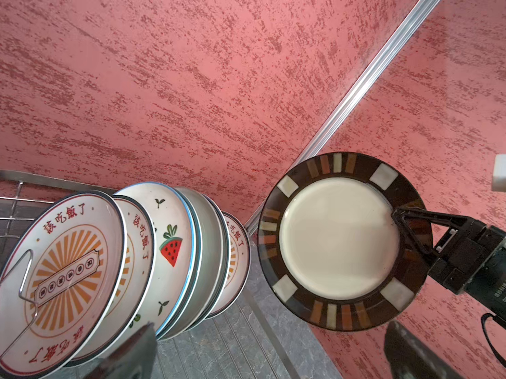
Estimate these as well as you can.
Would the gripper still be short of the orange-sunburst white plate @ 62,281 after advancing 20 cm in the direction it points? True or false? False.
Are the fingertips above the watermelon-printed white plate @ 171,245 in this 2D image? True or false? False.
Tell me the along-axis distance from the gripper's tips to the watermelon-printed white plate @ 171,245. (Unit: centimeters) 17.7 cm.
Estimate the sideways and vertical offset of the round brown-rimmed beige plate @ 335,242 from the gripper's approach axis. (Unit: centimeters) 9.0 cm right, 10.1 cm down.
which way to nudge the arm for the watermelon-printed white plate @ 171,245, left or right Left.
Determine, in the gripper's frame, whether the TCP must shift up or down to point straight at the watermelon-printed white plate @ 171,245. Down.
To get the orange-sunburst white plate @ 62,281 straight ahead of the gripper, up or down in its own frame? Down.
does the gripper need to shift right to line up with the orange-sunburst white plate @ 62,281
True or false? False.
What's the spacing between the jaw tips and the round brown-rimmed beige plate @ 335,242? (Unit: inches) 9.5 in.
